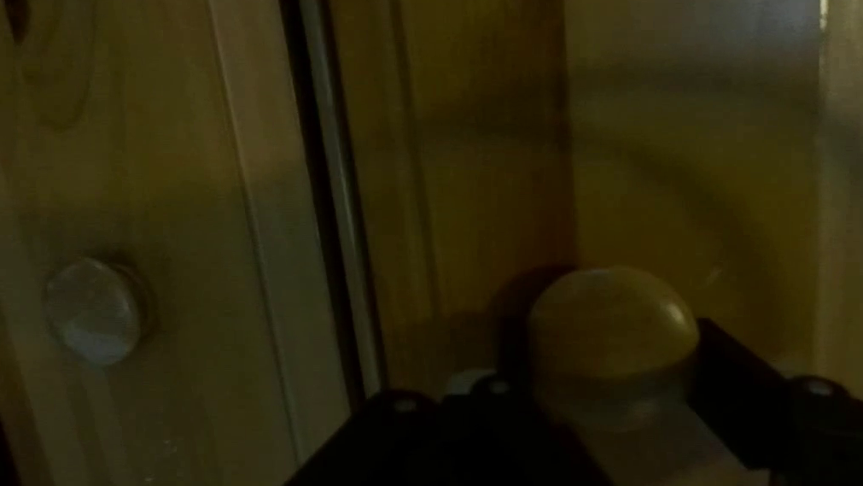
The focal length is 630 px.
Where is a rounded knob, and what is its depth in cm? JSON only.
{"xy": [94, 293], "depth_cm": 24.3}
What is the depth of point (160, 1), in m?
0.223
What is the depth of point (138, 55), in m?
0.230
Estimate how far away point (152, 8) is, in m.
0.225
